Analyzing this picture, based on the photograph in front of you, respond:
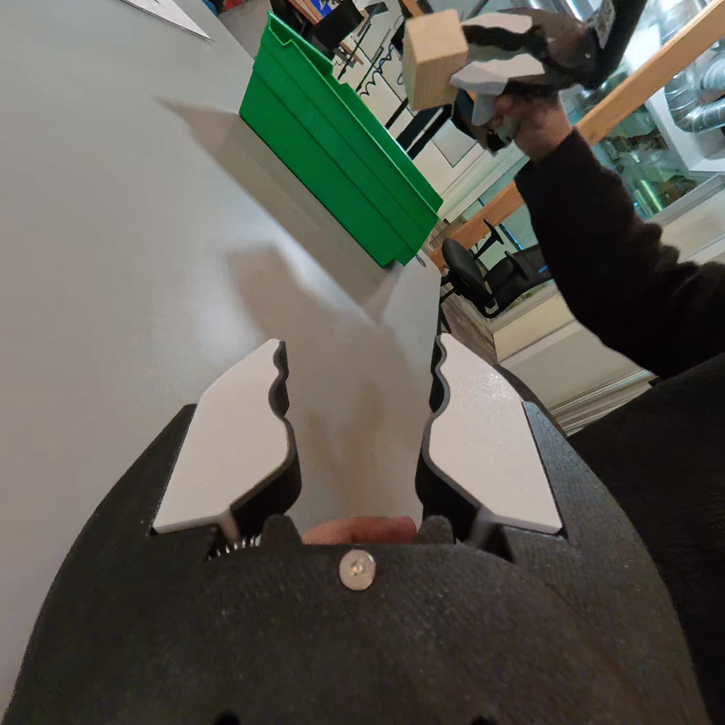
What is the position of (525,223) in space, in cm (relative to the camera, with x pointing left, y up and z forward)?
(-253.2, 216.1, 473.8)

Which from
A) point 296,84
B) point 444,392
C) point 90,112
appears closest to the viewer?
point 444,392

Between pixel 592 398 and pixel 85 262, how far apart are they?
3376 millimetres

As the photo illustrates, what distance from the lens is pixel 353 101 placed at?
0.501 m

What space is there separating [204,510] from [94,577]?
0.018m

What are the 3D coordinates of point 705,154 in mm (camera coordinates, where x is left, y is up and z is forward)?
(-3428, 2083, 3043)

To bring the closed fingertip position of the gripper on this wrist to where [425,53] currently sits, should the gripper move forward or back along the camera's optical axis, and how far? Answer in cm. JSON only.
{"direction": "forward", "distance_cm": 15.1}

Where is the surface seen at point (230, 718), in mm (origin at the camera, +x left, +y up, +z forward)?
(16, -44, 37)

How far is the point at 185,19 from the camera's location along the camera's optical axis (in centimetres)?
43.1

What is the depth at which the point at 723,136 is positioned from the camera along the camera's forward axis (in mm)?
2949

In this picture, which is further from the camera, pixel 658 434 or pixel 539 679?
pixel 658 434

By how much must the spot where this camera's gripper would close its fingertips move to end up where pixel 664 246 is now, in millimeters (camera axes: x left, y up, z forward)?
(-380, 135, 238)

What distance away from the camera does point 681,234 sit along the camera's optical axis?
2.774 metres

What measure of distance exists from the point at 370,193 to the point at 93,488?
39.5 centimetres

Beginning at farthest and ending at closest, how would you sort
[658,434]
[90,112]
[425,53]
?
[425,53], [658,434], [90,112]

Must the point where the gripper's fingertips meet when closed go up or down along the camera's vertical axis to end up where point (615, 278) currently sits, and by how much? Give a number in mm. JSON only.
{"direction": "up", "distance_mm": 97}

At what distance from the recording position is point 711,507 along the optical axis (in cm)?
19.9

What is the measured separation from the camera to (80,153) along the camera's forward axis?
187mm

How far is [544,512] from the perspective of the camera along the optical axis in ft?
0.201

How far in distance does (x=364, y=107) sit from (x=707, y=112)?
4015 mm

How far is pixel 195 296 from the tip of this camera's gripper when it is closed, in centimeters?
11.7

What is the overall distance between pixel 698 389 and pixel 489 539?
1.086 ft

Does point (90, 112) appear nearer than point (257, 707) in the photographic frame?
No

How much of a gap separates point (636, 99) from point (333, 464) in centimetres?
316.3

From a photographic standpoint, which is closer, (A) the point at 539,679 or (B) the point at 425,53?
(A) the point at 539,679

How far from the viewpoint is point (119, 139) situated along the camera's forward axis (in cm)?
21.8

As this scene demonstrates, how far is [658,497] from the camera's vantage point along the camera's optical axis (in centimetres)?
22.1
